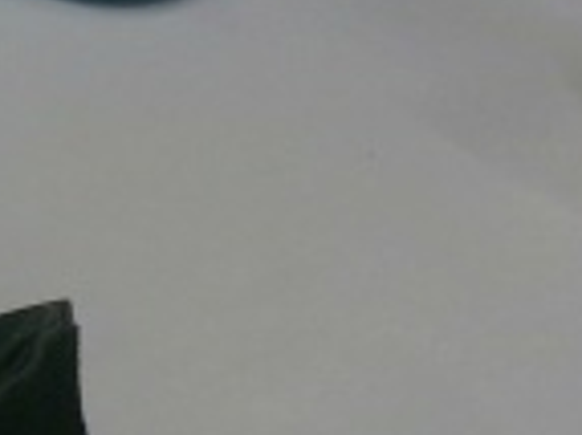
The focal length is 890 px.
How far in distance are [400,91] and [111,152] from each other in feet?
0.37

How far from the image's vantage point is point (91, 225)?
0.26 metres

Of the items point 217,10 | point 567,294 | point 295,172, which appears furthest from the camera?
point 217,10

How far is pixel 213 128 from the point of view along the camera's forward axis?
0.30 meters

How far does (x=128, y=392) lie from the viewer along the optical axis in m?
0.20

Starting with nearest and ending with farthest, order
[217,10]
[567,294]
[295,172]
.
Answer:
[567,294], [295,172], [217,10]

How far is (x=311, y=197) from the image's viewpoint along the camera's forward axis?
0.27m

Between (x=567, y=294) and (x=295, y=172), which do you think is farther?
(x=295, y=172)

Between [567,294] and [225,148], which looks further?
[225,148]

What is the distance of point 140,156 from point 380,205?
7.8 centimetres

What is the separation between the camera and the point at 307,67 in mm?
347

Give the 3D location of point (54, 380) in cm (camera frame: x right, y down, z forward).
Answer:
(-2.2, 1.6, 8.5)

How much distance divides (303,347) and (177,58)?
164mm

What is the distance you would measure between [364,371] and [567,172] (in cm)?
12.3

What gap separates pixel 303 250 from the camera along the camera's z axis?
9.86 inches

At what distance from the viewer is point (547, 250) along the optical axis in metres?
0.26

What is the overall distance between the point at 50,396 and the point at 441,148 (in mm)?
232

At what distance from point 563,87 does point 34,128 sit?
197mm

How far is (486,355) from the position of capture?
0.709 feet

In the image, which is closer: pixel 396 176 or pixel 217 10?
pixel 396 176

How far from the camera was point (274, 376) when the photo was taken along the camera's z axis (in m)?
0.21

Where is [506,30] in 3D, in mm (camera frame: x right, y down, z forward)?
(95, -81, 390)

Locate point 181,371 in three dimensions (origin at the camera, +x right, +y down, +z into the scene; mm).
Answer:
(-25, 37, 208)
